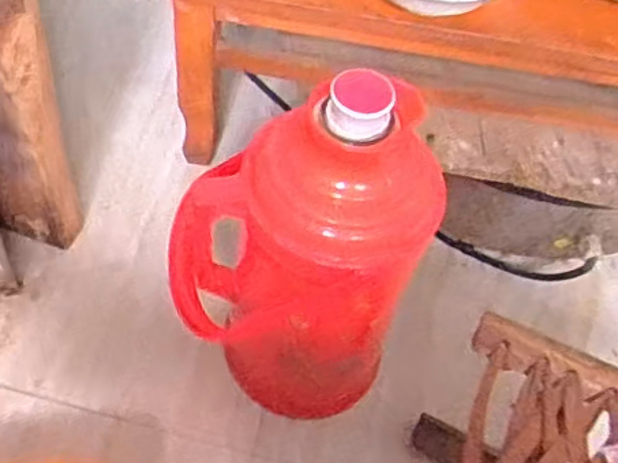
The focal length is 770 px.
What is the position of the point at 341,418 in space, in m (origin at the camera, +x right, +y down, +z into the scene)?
(0.031, 0.189, 0.814)

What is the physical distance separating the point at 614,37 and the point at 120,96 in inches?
24.50

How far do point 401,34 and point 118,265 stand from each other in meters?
0.407

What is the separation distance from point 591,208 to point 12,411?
619 mm

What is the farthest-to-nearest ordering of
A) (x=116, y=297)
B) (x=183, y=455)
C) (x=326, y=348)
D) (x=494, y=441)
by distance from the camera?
(x=116, y=297)
(x=183, y=455)
(x=326, y=348)
(x=494, y=441)

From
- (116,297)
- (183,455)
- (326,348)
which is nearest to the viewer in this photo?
(326,348)

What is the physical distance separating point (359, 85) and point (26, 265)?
497mm

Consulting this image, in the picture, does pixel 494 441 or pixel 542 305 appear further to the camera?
pixel 542 305

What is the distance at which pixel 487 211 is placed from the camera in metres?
0.868

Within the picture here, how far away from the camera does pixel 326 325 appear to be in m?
0.641

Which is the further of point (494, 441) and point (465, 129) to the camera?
point (465, 129)

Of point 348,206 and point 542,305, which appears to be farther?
point 542,305

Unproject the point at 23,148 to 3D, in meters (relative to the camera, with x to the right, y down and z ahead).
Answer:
(-0.263, -0.076, 0.687)

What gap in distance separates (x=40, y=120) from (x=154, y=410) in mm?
315

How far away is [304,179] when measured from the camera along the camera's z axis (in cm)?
54.7

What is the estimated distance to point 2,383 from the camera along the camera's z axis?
2.577ft

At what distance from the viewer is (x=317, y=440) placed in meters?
0.804

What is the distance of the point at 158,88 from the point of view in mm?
1018

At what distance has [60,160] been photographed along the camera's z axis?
0.753m

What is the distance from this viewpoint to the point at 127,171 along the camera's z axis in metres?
0.943

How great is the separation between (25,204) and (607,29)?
0.591 m

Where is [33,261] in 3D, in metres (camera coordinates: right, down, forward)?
(-0.312, 0.034, 0.852)

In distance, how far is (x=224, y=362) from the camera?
0.817m
